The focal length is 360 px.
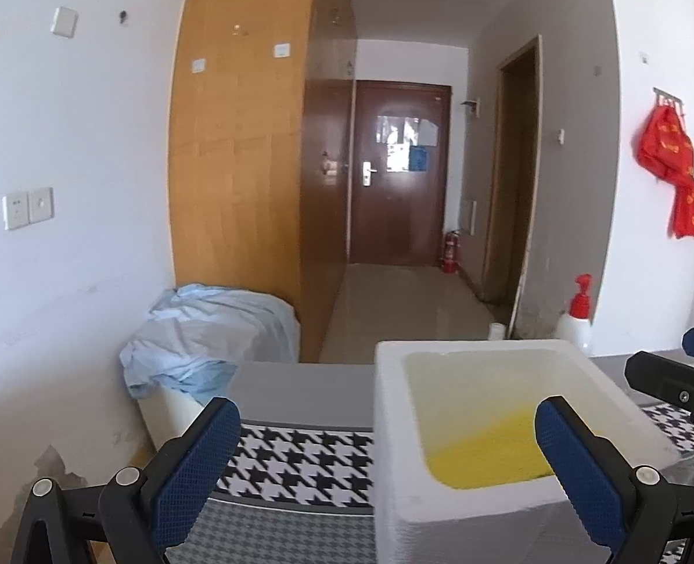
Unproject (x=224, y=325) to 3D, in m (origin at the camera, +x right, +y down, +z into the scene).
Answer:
(-0.435, 0.150, 1.209)

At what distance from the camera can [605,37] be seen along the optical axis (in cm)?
98.2

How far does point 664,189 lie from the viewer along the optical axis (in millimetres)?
1064

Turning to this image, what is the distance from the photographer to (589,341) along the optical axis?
35.5 cm

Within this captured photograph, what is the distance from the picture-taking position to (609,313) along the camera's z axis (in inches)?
49.75

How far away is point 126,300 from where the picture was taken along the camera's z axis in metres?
1.12

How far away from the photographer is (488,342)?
28.4 cm

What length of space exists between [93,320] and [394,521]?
1158mm

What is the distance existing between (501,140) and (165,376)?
105.17 inches

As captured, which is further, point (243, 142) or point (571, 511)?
point (243, 142)

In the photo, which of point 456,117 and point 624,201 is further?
point 456,117

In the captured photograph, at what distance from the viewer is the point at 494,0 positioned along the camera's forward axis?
1.99 metres

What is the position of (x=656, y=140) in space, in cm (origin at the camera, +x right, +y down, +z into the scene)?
(119.7, -58.6, 93.2)

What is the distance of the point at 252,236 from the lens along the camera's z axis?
1.40 meters

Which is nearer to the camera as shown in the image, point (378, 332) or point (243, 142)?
point (243, 142)

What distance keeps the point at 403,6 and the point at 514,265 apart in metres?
2.40

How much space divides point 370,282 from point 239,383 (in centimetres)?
290.0

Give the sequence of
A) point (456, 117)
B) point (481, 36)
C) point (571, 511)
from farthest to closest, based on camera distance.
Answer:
point (456, 117), point (481, 36), point (571, 511)

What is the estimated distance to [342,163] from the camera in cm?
293.4

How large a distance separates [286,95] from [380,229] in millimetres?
2702

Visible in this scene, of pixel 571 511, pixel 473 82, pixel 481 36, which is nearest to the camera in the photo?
pixel 571 511

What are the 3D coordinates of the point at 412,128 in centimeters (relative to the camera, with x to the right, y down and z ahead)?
(65.6, -163.3, 350.8)

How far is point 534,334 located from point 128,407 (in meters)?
2.08
